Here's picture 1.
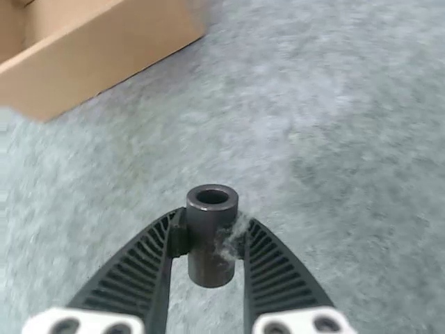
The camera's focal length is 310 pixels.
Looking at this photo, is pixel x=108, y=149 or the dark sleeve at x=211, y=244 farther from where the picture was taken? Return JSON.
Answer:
{"result": "pixel x=108, y=149"}
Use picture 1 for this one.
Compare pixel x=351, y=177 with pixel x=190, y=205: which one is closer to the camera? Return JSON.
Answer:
{"result": "pixel x=190, y=205"}
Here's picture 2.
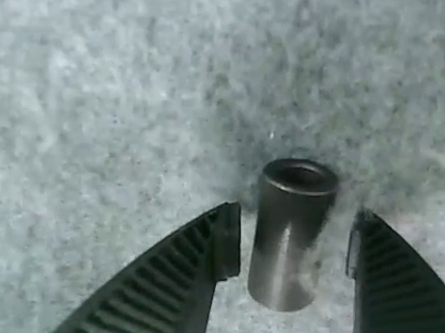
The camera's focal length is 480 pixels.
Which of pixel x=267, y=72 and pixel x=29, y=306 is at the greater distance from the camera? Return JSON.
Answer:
{"result": "pixel x=29, y=306"}
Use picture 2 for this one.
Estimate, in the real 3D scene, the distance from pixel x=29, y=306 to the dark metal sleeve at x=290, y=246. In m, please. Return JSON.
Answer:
{"result_m": 0.085}
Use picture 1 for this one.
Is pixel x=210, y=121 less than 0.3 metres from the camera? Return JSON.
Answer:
{"result": true}
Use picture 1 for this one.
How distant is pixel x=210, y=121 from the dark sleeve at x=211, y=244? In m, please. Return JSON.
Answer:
{"result_m": 0.150}
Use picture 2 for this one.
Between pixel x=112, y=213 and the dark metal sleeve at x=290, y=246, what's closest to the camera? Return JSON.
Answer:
{"result": "dark metal sleeve at x=290, y=246"}
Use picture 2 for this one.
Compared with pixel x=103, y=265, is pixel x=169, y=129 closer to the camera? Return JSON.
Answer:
{"result": true}
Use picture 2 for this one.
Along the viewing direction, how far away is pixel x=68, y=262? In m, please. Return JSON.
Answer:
{"result_m": 0.142}
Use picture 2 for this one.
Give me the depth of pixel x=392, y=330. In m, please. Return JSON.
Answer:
{"result_m": 0.085}
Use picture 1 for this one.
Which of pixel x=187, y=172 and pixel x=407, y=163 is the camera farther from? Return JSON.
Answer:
{"result": "pixel x=187, y=172"}
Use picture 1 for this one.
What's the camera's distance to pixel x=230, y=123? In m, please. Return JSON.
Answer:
{"result_m": 0.245}
